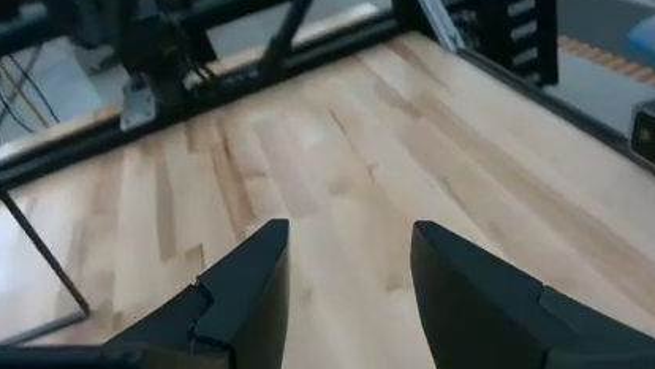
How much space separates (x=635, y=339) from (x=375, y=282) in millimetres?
321

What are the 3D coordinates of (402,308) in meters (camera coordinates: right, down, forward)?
(0.050, 0.083, 0.356)

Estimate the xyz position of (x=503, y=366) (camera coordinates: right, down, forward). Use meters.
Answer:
(0.023, 0.024, 0.070)

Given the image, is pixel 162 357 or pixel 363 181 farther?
pixel 363 181

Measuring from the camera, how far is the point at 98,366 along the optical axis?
0.114 feet

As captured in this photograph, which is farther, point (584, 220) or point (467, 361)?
point (584, 220)

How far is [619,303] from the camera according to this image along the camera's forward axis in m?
0.319

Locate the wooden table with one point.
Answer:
[318,155]

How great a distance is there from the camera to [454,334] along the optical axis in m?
0.085

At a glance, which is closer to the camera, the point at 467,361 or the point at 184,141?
the point at 467,361

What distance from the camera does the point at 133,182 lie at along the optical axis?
56.7 centimetres

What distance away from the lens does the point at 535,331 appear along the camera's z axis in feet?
0.207

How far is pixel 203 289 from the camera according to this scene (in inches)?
2.88

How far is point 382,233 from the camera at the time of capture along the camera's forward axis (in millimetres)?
413

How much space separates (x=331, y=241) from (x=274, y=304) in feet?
1.114

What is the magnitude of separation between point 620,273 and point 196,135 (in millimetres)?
456

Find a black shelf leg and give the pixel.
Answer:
(27, 230)

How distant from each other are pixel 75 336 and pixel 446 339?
0.403 metres

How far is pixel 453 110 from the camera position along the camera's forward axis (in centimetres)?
51.7
